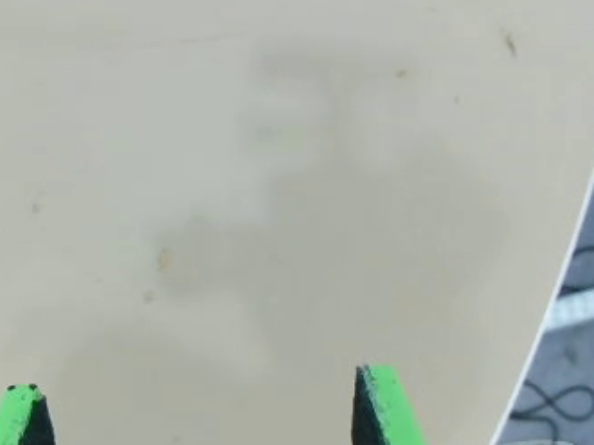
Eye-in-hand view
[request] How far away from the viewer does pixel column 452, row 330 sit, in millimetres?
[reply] 366 mm.
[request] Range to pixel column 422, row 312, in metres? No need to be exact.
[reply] 0.36 m.
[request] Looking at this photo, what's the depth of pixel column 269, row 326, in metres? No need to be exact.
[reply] 0.36 m.
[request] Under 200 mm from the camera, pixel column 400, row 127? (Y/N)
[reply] N.
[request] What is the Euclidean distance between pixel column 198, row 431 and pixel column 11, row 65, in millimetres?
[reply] 234 mm.
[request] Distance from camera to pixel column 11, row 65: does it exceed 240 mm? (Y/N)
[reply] Y.
